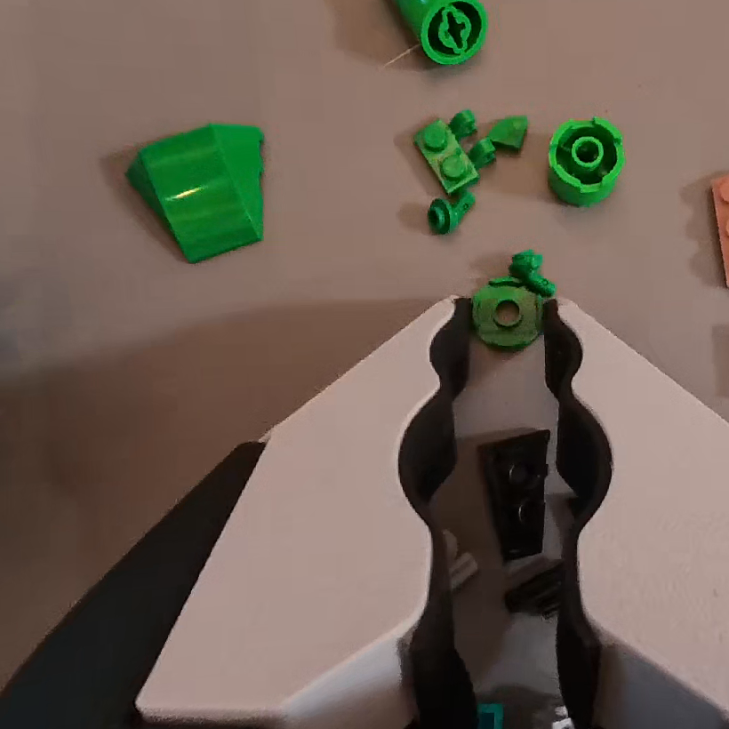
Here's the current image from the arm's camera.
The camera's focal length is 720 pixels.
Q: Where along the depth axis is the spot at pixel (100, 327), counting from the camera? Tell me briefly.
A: Close to 170 mm.
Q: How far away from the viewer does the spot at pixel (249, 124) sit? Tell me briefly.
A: Approximately 170 mm.
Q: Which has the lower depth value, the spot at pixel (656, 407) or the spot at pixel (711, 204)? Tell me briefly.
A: The spot at pixel (656, 407), by the look of it.
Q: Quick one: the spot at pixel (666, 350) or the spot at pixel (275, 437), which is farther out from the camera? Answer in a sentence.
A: The spot at pixel (666, 350) is further.
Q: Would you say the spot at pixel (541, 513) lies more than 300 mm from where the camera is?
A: nope
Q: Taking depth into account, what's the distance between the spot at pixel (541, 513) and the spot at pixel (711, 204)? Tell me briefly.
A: 78 mm
